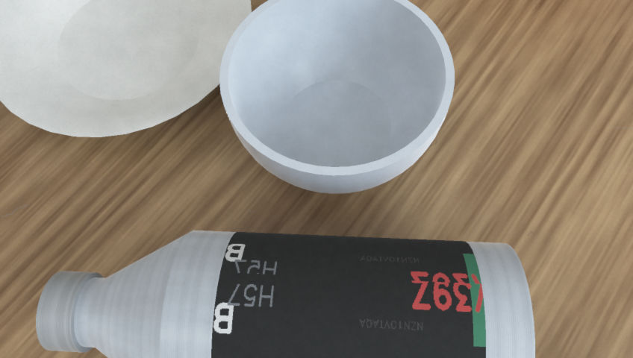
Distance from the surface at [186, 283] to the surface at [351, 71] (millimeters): 152
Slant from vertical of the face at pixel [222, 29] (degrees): 60
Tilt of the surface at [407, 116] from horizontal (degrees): 51
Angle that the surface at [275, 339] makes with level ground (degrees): 18
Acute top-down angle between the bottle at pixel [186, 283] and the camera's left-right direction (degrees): 3
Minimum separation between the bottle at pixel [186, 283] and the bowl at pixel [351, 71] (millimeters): 22
